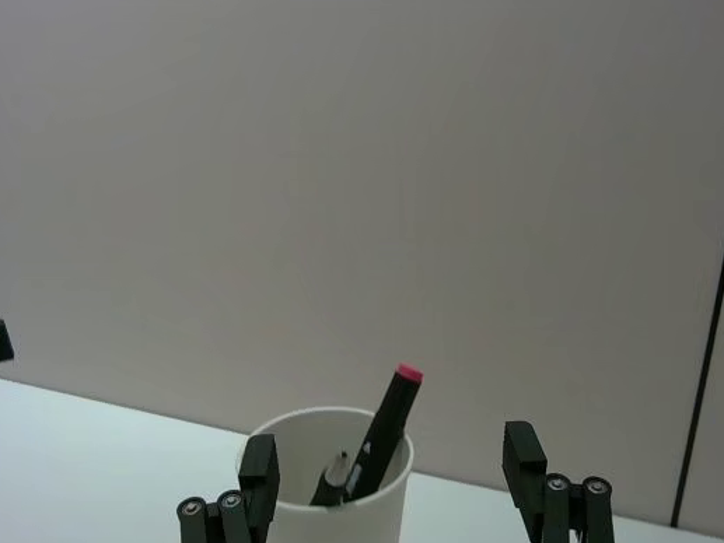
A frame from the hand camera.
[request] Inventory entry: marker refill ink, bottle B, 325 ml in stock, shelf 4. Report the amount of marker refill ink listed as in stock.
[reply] The entry lists 325 ml of marker refill ink in stock.
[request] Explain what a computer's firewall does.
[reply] A firewall monitors network traffic and blocks connections that its rules don't allow.
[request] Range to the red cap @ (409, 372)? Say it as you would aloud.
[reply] twenty-eight centimetres
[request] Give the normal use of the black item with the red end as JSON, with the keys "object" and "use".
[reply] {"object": "marker pen", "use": "writing or drawing"}
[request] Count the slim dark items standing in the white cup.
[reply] Two items
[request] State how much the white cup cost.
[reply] Can't tell from the photo
